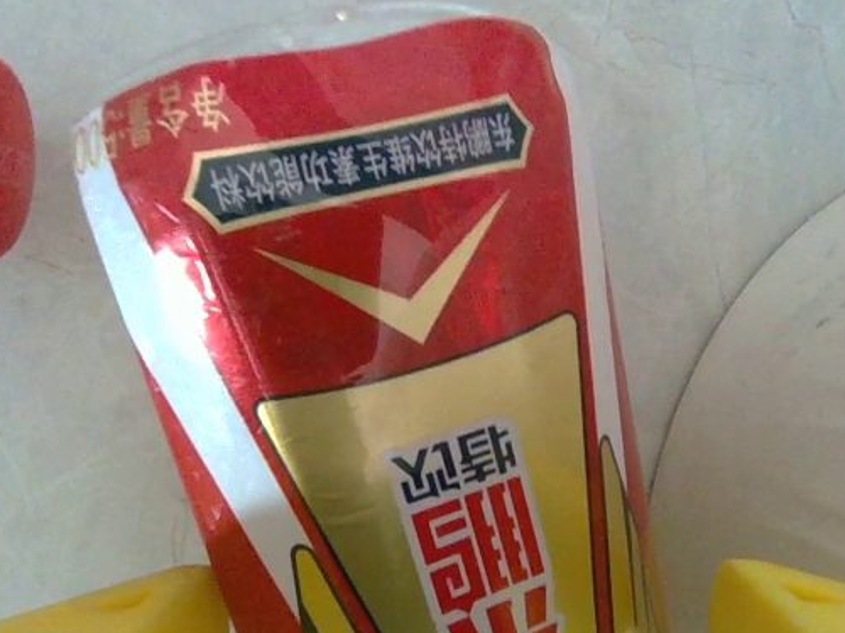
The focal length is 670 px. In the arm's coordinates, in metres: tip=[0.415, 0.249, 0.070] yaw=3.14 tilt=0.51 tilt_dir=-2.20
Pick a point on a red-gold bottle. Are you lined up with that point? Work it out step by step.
Red-gold bottle: pixel (414, 414)
Going straight down, the gripper lands at: (467, 598)
Offset right in the picture ≈ -0.011 m
Offset up in the picture ≈ 0.028 m
Picture right, in the arm's axes = (cos(yaw), sin(yaw)) = (cos(3.14), sin(3.14)) = (-1.000, 0.002)
Picture up, in the arm's axes = (-sin(yaw), cos(yaw)) = (-0.002, -1.000)
Move = offset right · picture right + offset up · picture up = -0.011 · (-1.000, 0.002) + 0.028 · (-0.002, -1.000) = (0.011, -0.028) m
New position = tip + move = (0.415, 0.249) + (0.011, -0.028) = (0.426, 0.221) m
Length of the move = √(0.011² + (-0.028)²) = 0.030 m
Lined up (within 0.02 m)? 0.030 ≥ 0.02, so no
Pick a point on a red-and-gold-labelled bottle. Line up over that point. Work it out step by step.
Red-and-gold-labelled bottle: pixel (431, 448)
Going straight down, the gripper lands at: (467, 598)
Offset right in the picture ≈ -0.009 m
Offset up in the picture ≈ 0.024 m
Picture right, in the arm's axes = (cos(yaw), sin(yaw)) = (cos(3.14), sin(3.14)) = (-1.000, 0.002)
Picture up, in the arm's axes = (-sin(yaw), cos(yaw)) = (-0.002, -1.000)
Move = offset right · picture right + offset up · picture up = -0.009 · (-1.000, 0.002) + 0.024 · (-0.002, -1.000) = (0.009, -0.024) m
New position = tip + move = (0.415, 0.249) + (0.009, -0.024) = (0.424, 0.225) m
Length of the move = √(0.009² + (-0.024)²) = 0.026 m
Lined up already (within 0.02 m)? 0.026 ≥ 0.02, so no
